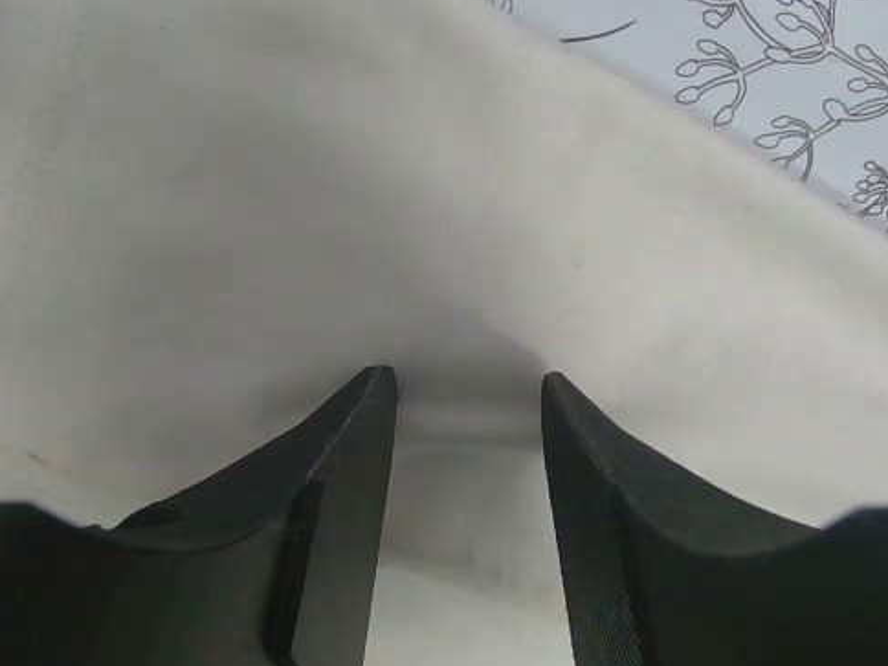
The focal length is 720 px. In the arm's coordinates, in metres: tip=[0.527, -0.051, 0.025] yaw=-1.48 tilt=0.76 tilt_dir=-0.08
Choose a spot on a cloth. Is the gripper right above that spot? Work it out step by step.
Cloth: at (239, 164)
Going straight down, the gripper lands at: (457, 380)
Offset right in the image ≈ -0.043 m
Offset up in the image ≈ 0.045 m
Image right, in the arm's axes = (cos(yaw), sin(yaw)) = (cos(-1.48), sin(-1.48)) = (0.091, -0.996)
Image up, in the arm's axes = (-sin(yaw), cos(yaw)) = (0.996, 0.091)
Move = offset right · image right + offset up · image up = -0.043 · (0.091, -0.996) + 0.045 · (0.996, 0.091) = (0.041, 0.047) m
New position = tip + move = (0.527, -0.051) + (0.041, 0.047) = (0.568, -0.004) m
Length of the move = √(0.041² + 0.047²) = 0.062 m
Lined up (within 0.02 m)? 0.062 ≥ 0.02, so no
